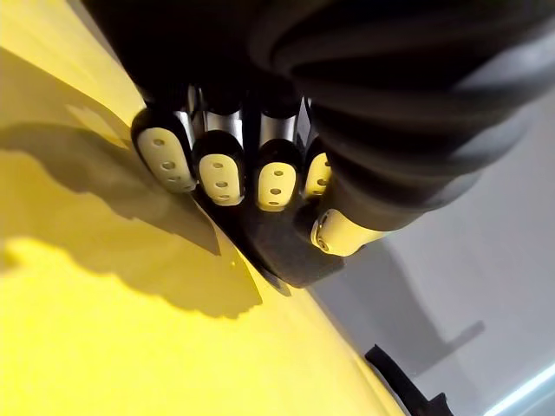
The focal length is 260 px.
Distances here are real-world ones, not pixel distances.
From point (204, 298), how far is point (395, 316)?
1.02m

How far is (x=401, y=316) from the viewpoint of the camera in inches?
37.10

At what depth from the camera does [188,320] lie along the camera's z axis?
6.3 centimetres

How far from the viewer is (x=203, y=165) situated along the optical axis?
0.273ft

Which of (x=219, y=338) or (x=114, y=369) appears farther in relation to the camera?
(x=219, y=338)

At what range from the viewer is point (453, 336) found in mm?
996

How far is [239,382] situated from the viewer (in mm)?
57

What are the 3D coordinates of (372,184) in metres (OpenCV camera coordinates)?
(0.025, -0.009, 0.073)

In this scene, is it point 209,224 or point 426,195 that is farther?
point 209,224

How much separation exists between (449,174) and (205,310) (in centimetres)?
7.4

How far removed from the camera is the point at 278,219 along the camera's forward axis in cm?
13.4

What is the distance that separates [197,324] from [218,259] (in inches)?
1.66

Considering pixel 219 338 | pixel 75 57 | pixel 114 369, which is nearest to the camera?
pixel 114 369

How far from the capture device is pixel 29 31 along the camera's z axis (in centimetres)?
8.1

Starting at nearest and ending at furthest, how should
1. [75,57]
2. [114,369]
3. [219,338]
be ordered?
1. [114,369]
2. [219,338]
3. [75,57]

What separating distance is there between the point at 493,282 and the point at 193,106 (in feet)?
4.02

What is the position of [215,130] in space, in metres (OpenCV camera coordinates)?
(-0.022, -0.028, 0.086)

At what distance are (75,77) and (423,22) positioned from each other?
10.0 centimetres

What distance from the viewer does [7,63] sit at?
0.06 metres

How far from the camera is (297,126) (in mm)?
101

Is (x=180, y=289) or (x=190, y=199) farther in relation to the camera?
(x=190, y=199)

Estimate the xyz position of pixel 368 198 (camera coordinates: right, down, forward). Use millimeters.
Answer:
(25, -5, 77)

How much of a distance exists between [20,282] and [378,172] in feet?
0.23
